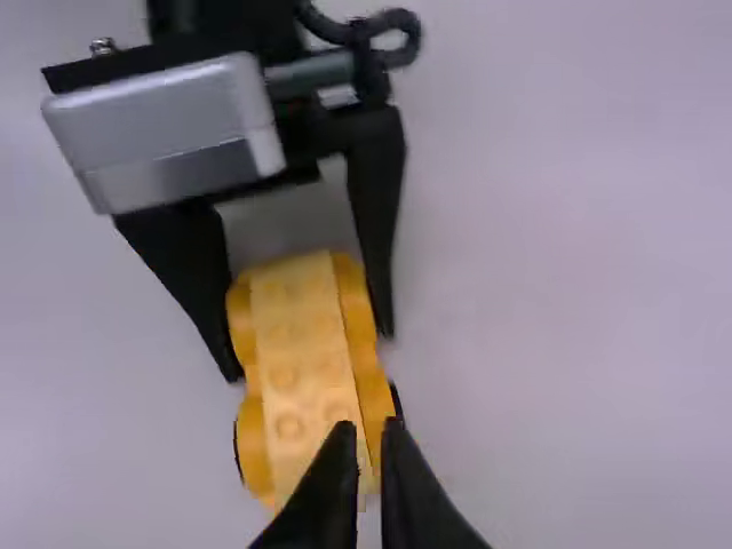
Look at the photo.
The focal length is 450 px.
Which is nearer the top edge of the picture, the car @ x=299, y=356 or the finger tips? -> the car @ x=299, y=356
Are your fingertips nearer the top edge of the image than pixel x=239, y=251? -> no
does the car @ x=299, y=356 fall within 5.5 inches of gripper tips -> yes
